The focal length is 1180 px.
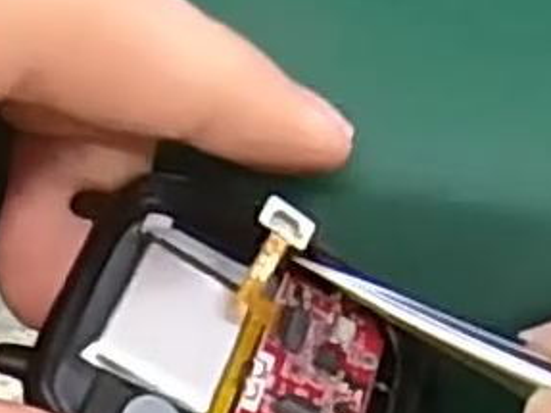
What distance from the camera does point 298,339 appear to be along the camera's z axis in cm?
14.1

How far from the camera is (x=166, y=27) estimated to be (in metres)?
0.119

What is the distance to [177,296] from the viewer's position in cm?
13.7

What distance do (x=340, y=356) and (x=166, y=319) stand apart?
0.022 meters

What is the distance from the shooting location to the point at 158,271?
13.7 centimetres

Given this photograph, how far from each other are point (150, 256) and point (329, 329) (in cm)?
2.4

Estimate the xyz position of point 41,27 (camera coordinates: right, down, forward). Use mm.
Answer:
(-21, -16, 108)

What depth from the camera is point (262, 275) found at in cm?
14.0

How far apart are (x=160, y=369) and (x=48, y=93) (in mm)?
37

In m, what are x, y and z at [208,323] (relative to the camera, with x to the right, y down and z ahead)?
(-0.008, 0.014, 0.138)

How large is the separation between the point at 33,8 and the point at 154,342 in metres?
0.044

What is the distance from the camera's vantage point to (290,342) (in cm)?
14.0

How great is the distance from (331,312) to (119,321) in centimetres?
2.8

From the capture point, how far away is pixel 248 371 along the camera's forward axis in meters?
0.137

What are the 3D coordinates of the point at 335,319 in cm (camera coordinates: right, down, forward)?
(0.7, 1.4, 14.4)

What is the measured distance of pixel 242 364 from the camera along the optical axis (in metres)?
0.137

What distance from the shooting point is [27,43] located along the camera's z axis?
4.22 inches

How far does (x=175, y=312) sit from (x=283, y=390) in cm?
1.5
